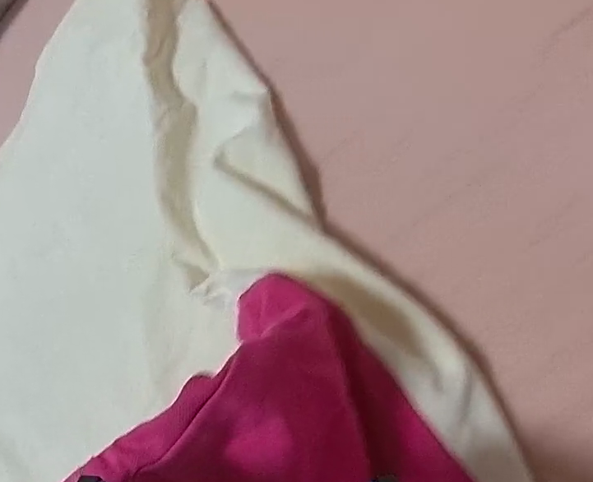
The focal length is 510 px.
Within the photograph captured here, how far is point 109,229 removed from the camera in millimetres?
286

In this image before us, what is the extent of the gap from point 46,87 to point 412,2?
0.297 m

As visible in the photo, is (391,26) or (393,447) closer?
(393,447)

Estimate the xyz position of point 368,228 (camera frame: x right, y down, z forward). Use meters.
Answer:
(0.029, -0.006, 0.202)

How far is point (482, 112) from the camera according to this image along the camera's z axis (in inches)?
7.33

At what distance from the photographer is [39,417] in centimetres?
29.4

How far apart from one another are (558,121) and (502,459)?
0.123 m

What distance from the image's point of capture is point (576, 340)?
15.0 cm

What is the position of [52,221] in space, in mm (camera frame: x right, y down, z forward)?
(-169, -19, 327)

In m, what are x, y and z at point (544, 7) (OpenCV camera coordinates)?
(0.103, -0.102, 0.179)

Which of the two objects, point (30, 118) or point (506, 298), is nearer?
point (506, 298)

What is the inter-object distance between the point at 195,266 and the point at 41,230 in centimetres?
16.3

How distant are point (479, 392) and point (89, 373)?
0.217 metres

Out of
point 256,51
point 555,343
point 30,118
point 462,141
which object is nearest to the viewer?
point 555,343

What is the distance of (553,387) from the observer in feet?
0.494

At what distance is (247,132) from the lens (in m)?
0.234

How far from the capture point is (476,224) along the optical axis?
179 mm

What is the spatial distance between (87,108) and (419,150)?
0.237 meters

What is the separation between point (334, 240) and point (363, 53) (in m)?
0.090

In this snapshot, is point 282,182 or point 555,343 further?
point 282,182

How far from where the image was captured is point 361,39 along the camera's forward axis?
0.225 meters

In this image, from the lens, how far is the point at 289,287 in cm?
18.6

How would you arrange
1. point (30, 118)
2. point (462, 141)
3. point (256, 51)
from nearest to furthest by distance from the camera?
point (462, 141) → point (256, 51) → point (30, 118)
